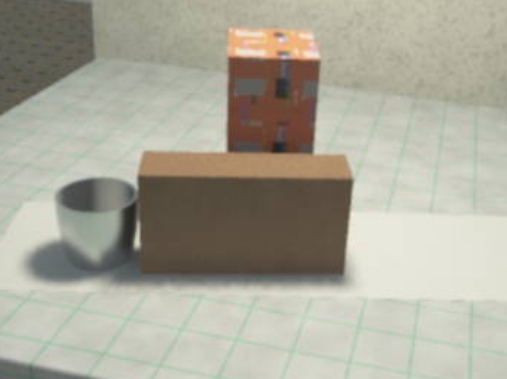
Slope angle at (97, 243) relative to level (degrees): 85
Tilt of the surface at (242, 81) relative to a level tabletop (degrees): 90
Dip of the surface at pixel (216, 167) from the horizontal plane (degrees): 0
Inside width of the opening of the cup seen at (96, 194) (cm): 8.4
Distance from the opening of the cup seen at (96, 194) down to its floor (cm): 7.2
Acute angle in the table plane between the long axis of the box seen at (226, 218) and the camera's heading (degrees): 87
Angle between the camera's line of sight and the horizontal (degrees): 27
